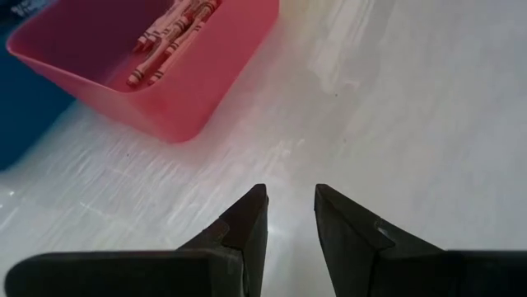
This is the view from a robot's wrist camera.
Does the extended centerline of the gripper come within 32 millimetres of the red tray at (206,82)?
Nope.
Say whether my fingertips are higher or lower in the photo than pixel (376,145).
Lower.
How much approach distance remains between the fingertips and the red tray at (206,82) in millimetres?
92 millimetres.
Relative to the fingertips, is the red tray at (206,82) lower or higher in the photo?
Higher.
